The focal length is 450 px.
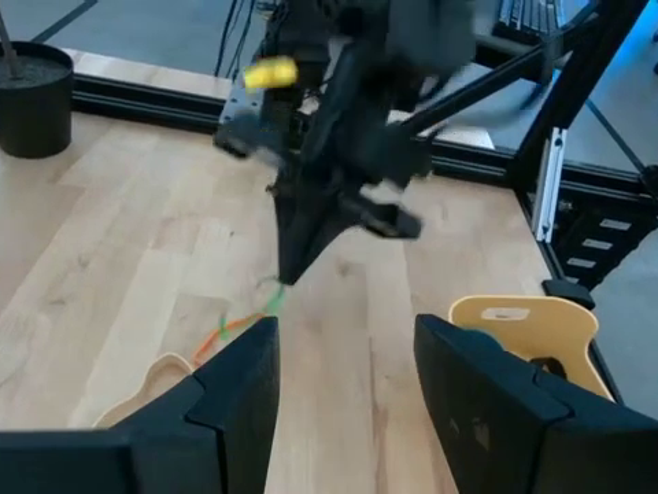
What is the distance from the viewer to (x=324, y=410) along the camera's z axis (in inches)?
14.44

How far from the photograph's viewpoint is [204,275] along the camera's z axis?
442 millimetres

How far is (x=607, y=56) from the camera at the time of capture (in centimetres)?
54.2

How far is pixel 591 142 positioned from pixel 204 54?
2.441m

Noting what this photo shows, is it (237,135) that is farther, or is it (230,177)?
(230,177)

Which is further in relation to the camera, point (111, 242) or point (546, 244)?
point (546, 244)

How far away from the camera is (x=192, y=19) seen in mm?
3067

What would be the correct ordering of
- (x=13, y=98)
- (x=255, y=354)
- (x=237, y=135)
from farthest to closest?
(x=13, y=98) > (x=237, y=135) > (x=255, y=354)

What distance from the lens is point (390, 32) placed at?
277 mm

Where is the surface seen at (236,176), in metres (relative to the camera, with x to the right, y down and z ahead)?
(-0.120, -0.091, 0.566)

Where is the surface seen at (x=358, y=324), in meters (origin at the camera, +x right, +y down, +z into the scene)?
(0.028, 0.076, 0.439)

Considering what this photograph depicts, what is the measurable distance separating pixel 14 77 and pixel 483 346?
568 millimetres

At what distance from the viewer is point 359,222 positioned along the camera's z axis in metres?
0.361

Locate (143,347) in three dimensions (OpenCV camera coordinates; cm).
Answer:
(-16.0, 8.7, 37.1)

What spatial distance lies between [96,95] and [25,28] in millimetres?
2636

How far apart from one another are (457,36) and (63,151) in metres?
0.477

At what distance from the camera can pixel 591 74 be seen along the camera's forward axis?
0.555m

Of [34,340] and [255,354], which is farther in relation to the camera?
[34,340]

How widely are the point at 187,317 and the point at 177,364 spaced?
0.049 metres

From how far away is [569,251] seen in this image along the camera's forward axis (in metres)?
0.745

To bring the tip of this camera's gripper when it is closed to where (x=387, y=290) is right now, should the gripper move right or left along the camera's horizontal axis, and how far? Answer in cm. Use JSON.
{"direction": "right", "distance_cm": 5.7}

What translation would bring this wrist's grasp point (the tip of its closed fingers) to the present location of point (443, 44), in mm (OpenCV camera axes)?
(69, -150, 179)

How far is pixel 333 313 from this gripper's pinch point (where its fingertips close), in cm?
33.5

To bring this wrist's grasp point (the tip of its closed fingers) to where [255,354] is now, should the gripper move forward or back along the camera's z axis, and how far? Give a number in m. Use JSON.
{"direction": "back", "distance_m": 0.028}

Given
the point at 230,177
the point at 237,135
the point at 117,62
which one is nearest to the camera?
the point at 237,135

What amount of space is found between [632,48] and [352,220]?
545.3 cm

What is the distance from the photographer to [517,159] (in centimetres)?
65.4
